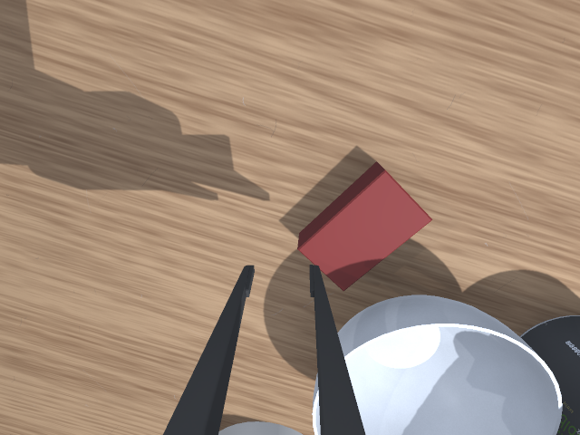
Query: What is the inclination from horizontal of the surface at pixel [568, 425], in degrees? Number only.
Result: 90
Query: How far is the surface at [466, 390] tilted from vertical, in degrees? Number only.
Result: 38
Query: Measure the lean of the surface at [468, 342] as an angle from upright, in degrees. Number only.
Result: 44
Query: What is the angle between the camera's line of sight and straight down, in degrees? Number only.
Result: 20
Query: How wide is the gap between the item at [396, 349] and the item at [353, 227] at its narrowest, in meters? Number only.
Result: 0.015
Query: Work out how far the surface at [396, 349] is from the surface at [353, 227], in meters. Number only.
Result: 0.109
